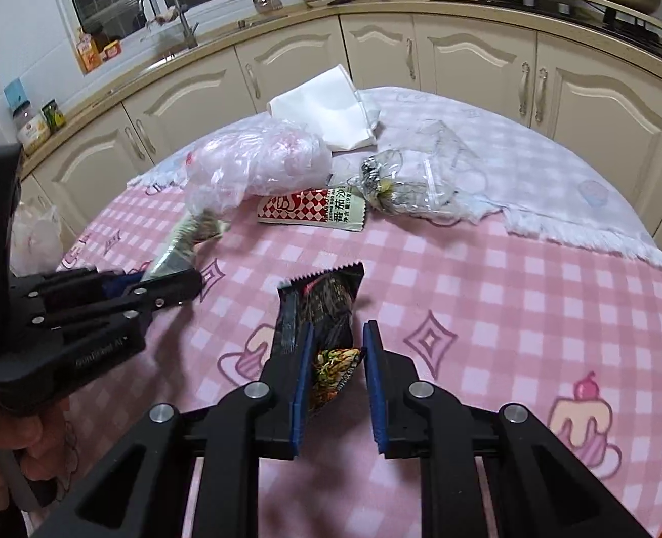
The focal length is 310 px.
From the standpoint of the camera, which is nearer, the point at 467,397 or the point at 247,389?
the point at 247,389

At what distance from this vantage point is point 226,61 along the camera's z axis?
865 millimetres

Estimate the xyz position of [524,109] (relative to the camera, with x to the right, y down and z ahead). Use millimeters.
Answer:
(474, -386, 583)

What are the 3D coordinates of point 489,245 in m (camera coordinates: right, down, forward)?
(0.091, -0.013, 0.164)

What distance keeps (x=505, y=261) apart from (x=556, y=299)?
0.037m

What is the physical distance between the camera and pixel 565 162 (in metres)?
0.193

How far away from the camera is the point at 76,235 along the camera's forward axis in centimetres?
92.4

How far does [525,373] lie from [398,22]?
1.029 m

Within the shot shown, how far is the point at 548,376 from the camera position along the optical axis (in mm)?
110

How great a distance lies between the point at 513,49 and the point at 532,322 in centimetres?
72.3

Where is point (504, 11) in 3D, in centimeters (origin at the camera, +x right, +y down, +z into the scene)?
(38.8, -57.3, 43.5)

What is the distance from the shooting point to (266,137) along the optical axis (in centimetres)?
20.1

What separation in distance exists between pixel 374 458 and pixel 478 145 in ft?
0.792

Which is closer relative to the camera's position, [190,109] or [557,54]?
[557,54]

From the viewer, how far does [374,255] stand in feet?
0.588

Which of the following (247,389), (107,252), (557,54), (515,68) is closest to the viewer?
(247,389)

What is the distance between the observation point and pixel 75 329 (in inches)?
3.87

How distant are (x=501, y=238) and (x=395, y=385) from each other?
12.7cm

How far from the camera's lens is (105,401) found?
5.88 inches

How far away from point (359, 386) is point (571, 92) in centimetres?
72.7

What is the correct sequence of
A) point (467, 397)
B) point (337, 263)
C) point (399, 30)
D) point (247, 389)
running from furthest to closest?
1. point (399, 30)
2. point (337, 263)
3. point (467, 397)
4. point (247, 389)

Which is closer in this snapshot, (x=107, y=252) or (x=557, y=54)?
(x=107, y=252)

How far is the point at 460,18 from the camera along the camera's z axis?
553 mm
